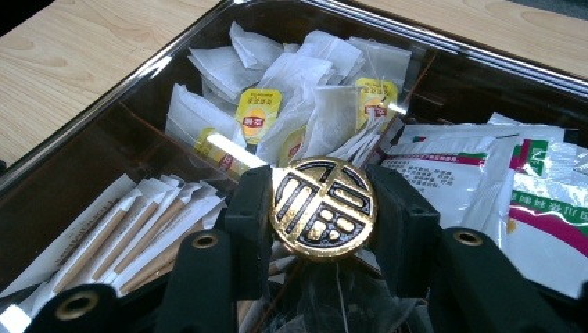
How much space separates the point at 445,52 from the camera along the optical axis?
0.161 meters

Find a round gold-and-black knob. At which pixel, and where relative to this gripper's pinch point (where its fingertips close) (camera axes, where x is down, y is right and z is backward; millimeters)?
[322,208], offset (6, 0, 24)

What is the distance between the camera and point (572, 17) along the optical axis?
246 mm

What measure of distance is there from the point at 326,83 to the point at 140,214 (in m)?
0.118

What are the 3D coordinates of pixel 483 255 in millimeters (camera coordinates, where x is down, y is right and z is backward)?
(18, 38, -60)

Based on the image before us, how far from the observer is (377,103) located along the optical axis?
0.160 metres

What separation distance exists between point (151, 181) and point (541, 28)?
1.030 feet

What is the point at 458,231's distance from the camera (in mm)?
69

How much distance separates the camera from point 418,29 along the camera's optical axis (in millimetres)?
165

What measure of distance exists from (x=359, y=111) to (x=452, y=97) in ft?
0.216

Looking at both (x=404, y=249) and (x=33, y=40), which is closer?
(x=404, y=249)

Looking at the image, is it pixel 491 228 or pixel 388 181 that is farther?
pixel 491 228

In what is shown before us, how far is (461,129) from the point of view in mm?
161

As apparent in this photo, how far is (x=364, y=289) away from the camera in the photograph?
0.356ft

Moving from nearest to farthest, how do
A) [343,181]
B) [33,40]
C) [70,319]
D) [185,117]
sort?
1. [70,319]
2. [343,181]
3. [185,117]
4. [33,40]

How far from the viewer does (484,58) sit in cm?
15.2

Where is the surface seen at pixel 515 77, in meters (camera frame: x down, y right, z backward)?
(-0.045, 0.111, -0.150)

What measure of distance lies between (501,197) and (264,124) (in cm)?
11.4
